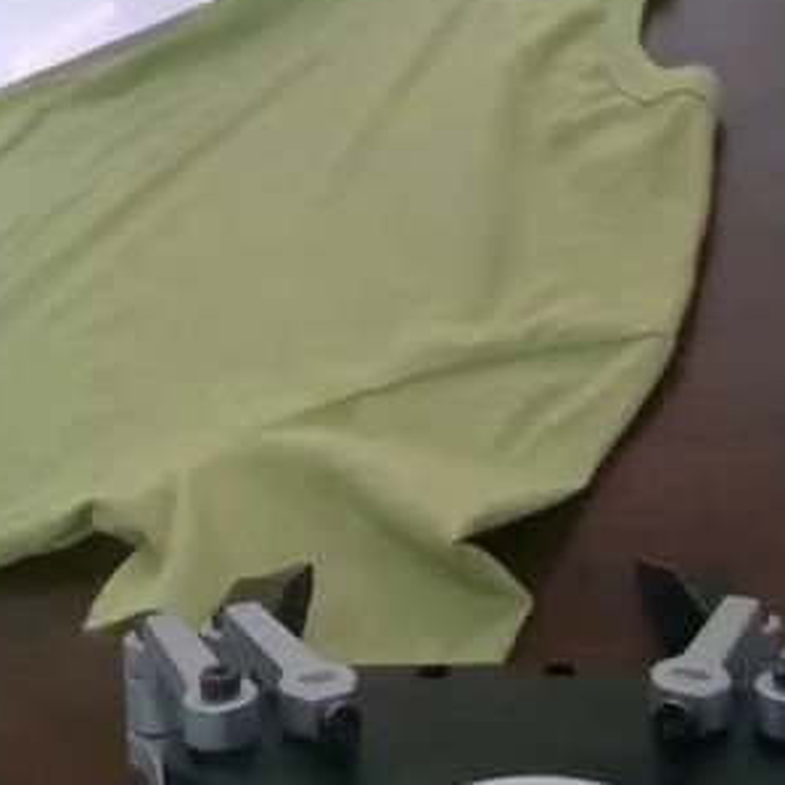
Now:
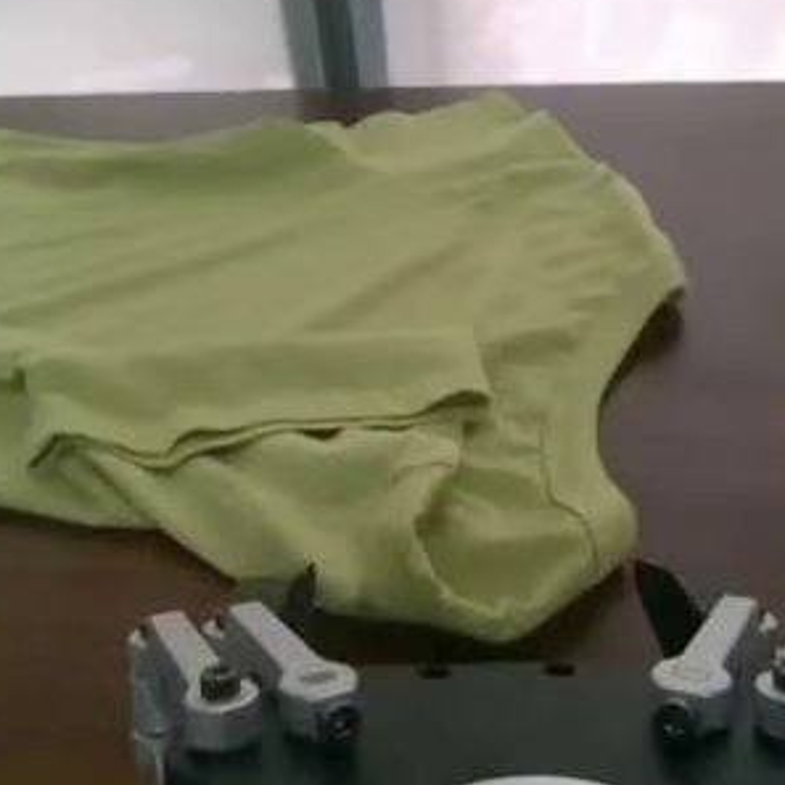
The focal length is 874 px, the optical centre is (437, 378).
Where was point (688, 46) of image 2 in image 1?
out of view
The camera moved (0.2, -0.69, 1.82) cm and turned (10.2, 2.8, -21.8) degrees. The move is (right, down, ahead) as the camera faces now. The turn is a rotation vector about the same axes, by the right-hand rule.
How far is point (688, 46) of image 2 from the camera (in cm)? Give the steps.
In image 1: out of view, so can't triangulate
Depth ≈ 77.8 cm
